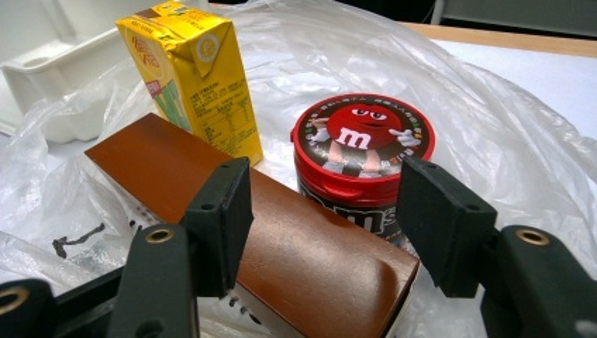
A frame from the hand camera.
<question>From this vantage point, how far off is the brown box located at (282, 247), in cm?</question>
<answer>~12.3 cm</answer>
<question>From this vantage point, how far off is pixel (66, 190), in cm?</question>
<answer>~18.7 cm</answer>
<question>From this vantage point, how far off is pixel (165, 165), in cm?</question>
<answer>~16.6 cm</answer>
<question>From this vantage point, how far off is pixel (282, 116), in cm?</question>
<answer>~27.4 cm</answer>
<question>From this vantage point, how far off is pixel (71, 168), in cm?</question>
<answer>~18.8 cm</answer>
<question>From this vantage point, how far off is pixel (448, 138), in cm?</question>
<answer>~17.7 cm</answer>
